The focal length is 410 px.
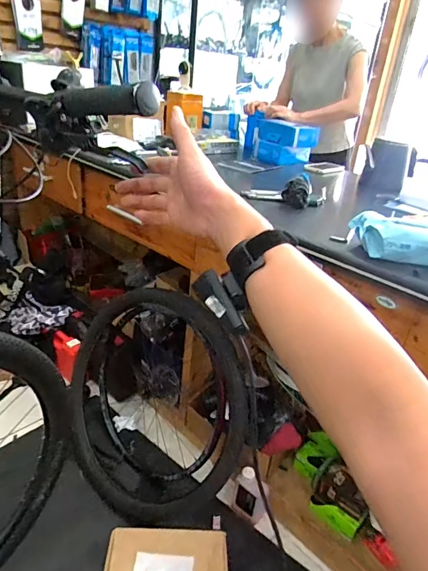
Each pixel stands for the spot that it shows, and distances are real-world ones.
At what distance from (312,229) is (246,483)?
0.75 meters

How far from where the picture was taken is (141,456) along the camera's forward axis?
1304 millimetres

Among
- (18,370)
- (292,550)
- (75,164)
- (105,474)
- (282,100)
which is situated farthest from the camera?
(282,100)

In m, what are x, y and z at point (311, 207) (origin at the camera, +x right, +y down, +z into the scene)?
(0.248, -0.200, 1.047)

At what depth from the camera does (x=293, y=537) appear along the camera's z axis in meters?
1.16

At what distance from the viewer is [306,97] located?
1.85 metres

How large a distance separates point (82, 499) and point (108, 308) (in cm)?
60.8

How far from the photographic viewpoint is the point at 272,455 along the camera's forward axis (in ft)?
3.94

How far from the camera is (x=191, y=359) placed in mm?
1341

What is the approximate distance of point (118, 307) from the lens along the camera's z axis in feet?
4.86

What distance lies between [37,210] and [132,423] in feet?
3.50

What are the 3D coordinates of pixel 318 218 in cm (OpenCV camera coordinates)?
(27.2, -17.5, 106.5)

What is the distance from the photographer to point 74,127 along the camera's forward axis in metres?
0.50

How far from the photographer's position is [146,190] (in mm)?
496

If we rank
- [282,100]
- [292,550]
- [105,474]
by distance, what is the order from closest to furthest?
[292,550] → [105,474] → [282,100]

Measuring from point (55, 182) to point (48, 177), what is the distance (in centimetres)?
3.9

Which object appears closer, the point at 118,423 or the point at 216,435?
the point at 216,435

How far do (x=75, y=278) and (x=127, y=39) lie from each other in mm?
1160

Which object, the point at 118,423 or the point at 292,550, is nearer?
the point at 292,550

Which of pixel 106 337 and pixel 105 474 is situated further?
pixel 106 337

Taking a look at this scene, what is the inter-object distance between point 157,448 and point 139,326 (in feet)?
1.33

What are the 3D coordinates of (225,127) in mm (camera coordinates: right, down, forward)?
(48, -670, 1730)

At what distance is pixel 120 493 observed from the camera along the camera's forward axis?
125.6 centimetres
